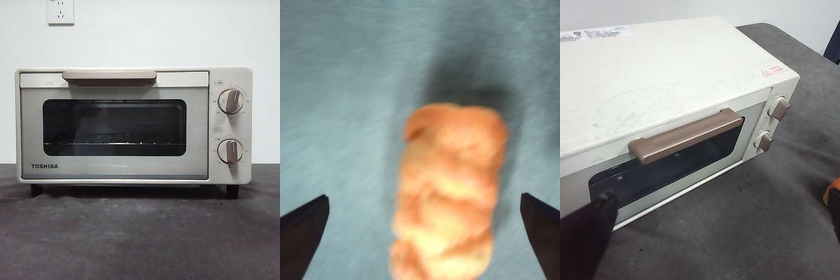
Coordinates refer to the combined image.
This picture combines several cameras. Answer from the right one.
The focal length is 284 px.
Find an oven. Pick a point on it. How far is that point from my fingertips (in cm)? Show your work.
Where the fingertips would meet: at (726, 198), depth ≈ 12.3 cm
Oven: at (644, 92), depth ≈ 32.4 cm
Forward = object depth - fingertip depth = 32.4 - 12.3 = 20.1 cm
Right of the fingertips ≈ -9.1 cm
Down from the fingertips ≈ -7.2 cm
Straight-line distance = sqrt(forward^2 + right^2 + down^2) = sqrt(20.1^2 + (-9.1)^2 + (-7.2)^2) = 23.2 cm
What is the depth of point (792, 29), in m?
1.309
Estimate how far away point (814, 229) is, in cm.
48.6
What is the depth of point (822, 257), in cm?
45.1
